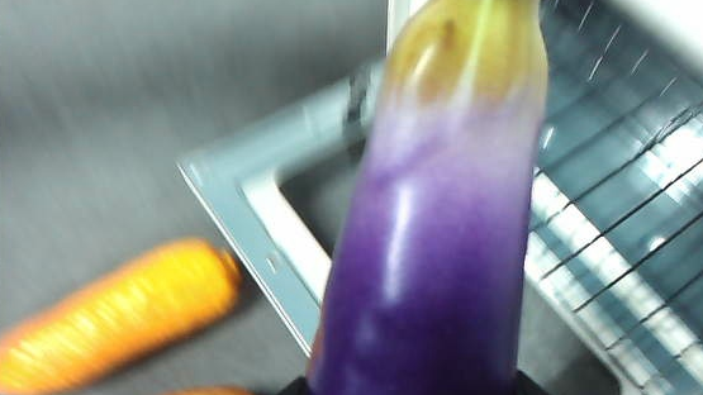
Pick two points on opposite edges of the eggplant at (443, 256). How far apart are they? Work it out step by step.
Real span ≈ 3.5 cm
Opposite edges: (336, 250), (524, 262)
Apparent span = √((524 − 336)² + (262 − 250)²) = 188 px
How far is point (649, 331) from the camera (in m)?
0.338
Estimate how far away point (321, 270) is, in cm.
33.3
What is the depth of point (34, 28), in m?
0.435
